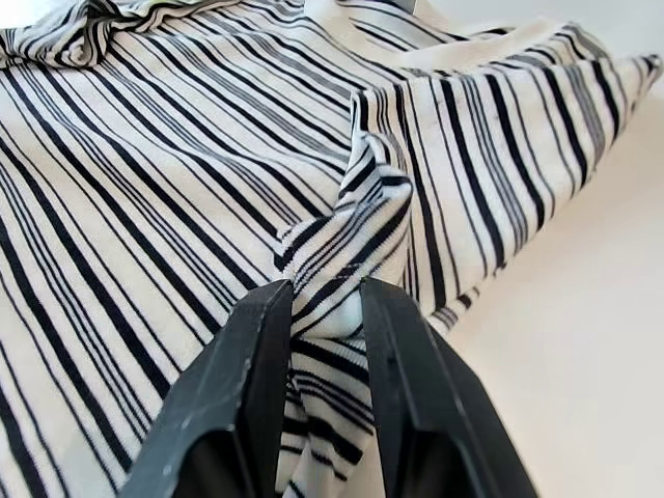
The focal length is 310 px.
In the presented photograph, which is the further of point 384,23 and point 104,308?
point 384,23

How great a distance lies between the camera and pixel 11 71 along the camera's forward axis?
0.187m

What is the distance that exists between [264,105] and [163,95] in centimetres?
5.8

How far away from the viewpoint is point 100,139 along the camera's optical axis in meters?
0.152

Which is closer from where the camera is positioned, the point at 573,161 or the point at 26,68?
the point at 573,161

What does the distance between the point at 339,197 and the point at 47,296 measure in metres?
0.115

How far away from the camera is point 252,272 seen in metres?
0.118

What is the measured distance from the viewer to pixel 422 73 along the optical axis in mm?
162

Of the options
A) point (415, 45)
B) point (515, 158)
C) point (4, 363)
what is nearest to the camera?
point (4, 363)

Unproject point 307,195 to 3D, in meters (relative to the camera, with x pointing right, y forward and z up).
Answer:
(-0.010, 0.130, 0.030)

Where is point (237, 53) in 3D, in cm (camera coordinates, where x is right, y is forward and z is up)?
(-5.5, 18.6, 12.7)

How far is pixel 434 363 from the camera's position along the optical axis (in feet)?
0.205

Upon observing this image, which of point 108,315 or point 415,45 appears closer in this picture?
point 108,315

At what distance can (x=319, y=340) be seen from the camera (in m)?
0.102

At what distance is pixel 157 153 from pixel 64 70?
0.115m

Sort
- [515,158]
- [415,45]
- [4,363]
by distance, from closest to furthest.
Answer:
[4,363], [515,158], [415,45]

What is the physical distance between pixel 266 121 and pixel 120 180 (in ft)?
0.238

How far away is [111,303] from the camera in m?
0.113

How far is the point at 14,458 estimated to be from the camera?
3.38 inches

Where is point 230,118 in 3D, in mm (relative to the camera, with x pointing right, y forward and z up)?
(-51, 162, 77)

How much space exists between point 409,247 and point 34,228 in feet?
0.495

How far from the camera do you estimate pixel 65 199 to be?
0.441ft

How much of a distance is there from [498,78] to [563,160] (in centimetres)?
4.8
